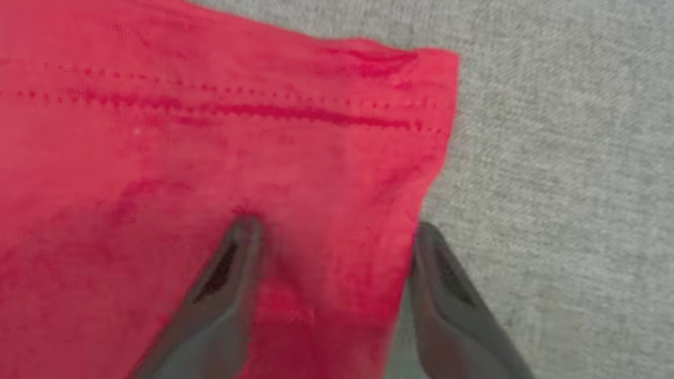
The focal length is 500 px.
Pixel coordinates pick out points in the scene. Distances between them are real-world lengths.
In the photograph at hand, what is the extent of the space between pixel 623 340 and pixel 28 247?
0.400 ft

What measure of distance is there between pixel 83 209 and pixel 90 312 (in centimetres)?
2.1

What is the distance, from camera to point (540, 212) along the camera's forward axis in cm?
10.4

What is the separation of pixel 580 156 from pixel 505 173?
0.02 metres

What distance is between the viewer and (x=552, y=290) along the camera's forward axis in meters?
0.10

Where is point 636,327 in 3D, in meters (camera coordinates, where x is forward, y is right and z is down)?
(0.103, 0.061, 0.028)

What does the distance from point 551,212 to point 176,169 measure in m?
0.08

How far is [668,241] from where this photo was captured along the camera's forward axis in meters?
0.11

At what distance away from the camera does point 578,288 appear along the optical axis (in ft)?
0.34

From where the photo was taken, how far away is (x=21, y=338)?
0.10m

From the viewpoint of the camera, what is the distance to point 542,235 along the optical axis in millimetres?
103

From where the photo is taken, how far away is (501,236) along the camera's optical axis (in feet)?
0.35

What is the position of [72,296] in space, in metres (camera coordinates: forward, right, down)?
(0.100, -0.054, 0.022)

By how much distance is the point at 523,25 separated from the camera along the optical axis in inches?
4.29

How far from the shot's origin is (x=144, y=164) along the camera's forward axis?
10.6 centimetres

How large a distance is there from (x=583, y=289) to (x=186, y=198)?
84 mm

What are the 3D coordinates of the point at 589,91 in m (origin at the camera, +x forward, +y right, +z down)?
(0.108, 0.054, -0.021)
